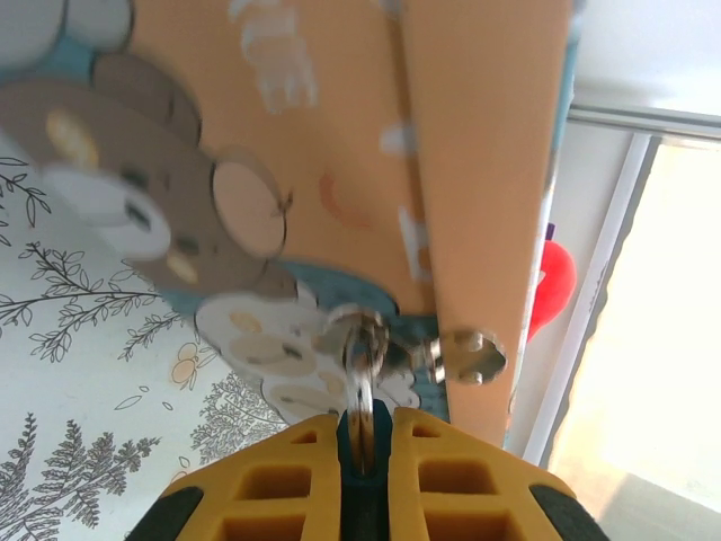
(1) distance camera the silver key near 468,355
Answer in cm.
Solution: Roughly 7.9 centimetres
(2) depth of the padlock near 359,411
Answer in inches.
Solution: Roughly 3.1 inches
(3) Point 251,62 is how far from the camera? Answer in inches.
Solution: Roughly 2.0 inches
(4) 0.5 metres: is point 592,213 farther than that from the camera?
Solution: Yes
